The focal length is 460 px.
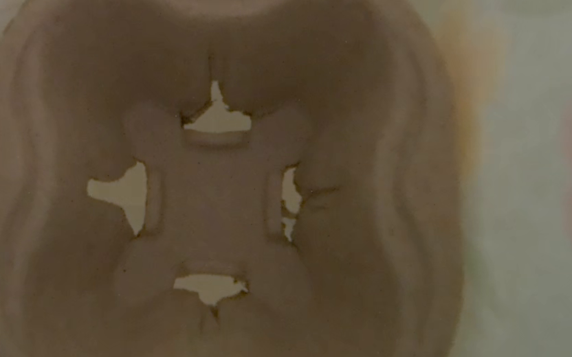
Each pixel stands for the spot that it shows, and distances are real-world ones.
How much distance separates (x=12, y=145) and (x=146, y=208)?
0.137 feet

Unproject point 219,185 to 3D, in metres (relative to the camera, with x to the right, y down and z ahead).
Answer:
(-0.019, 0.002, 0.125)

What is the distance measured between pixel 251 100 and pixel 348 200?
0.120 ft

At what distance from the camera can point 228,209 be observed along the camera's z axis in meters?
0.125

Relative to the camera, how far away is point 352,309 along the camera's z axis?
0.355 ft

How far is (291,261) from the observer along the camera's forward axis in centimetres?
12.5

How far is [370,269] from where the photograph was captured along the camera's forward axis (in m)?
0.104

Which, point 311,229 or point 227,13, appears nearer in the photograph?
point 227,13

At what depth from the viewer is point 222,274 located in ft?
0.402

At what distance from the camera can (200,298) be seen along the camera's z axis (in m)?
0.123

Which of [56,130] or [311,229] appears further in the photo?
[311,229]

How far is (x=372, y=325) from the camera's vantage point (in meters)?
0.103

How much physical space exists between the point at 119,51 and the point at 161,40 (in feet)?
0.035

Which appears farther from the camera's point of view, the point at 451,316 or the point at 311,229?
the point at 311,229

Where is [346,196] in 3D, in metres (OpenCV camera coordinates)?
(0.012, 0.004, 0.109)

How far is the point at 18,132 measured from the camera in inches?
3.38

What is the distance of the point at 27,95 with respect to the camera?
0.087 m

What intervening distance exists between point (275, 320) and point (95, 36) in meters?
0.076

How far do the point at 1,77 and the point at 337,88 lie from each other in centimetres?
7.6

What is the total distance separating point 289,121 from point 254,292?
4.3 cm

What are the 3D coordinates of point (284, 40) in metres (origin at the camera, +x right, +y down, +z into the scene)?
(-0.001, -0.030, 0.108)
